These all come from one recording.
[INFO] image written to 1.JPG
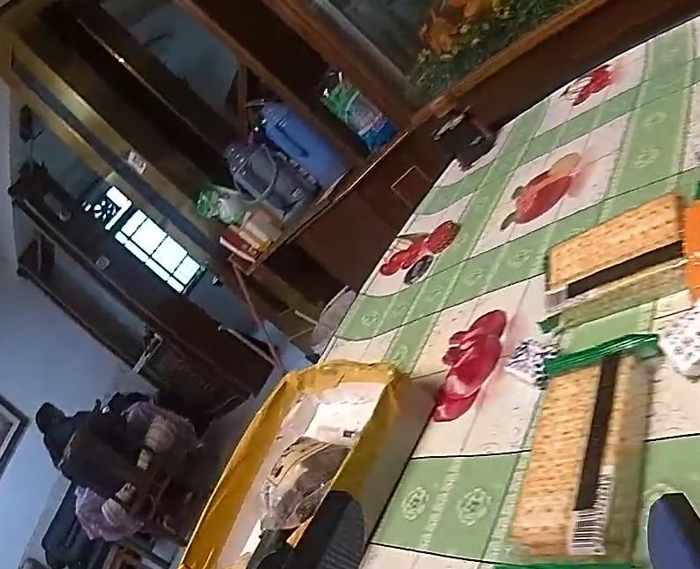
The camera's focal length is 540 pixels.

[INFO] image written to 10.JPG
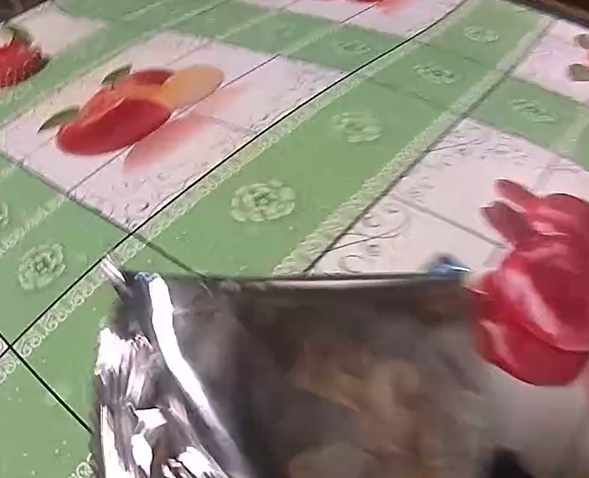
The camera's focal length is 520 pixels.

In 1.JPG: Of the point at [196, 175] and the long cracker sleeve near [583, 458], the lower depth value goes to the long cracker sleeve near [583, 458].
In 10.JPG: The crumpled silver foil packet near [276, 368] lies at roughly 3.4 in from the camera.
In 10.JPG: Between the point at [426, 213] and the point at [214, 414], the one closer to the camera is the point at [214, 414].
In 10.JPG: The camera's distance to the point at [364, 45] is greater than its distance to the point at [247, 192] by 3.3 in.
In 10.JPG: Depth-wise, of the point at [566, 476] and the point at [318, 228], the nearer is the point at [566, 476].
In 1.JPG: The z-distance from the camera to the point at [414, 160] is 62.6 in.
